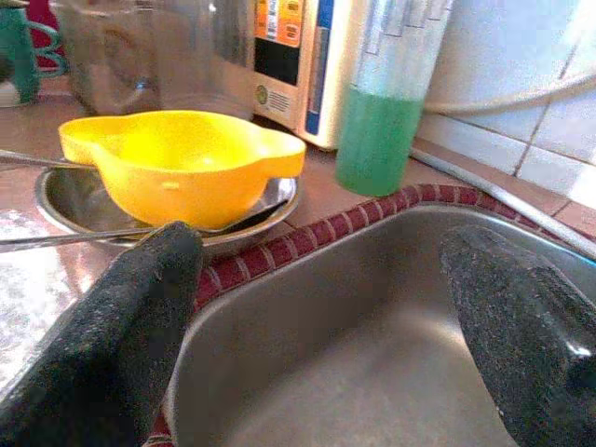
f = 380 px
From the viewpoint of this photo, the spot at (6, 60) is 0.377 m away.
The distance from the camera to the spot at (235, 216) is 0.227 m.
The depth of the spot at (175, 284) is 0.079 m.
